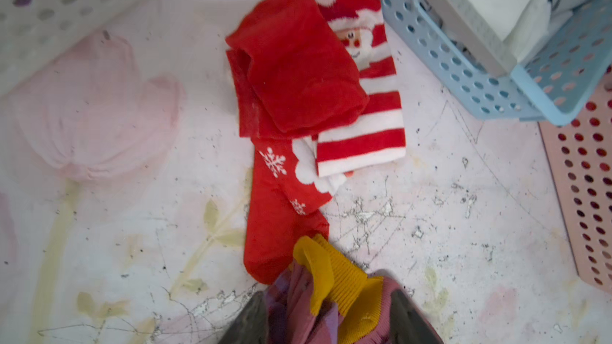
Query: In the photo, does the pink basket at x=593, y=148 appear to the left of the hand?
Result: No.
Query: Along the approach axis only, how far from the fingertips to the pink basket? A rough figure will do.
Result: About 16 cm.
